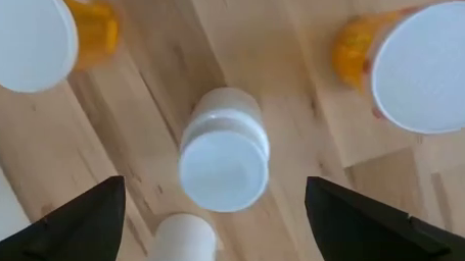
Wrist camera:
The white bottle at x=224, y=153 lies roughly 2.1cm from the fingertips.
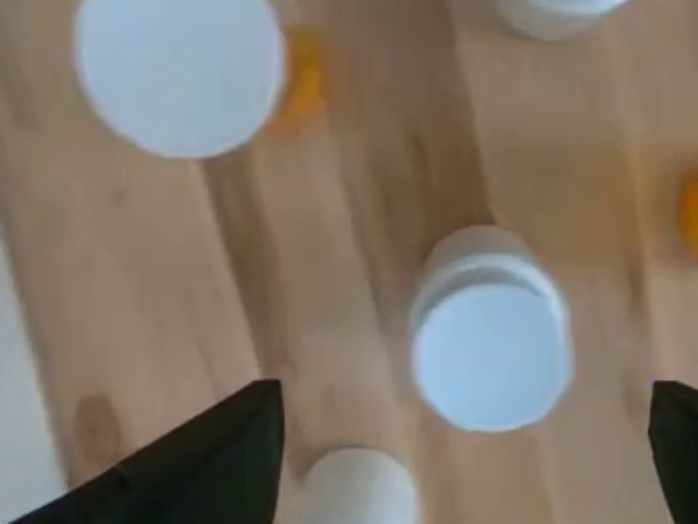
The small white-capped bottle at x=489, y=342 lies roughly 4.3cm from the fingertips.
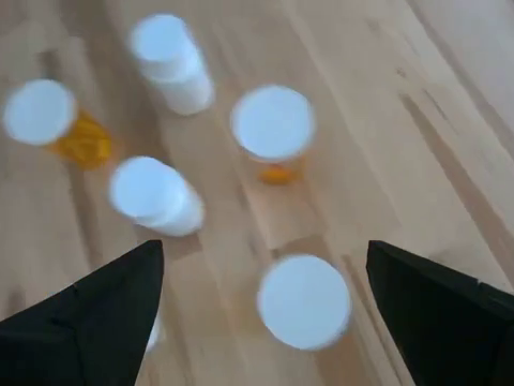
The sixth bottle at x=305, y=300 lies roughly 7.5cm from the fingertips.
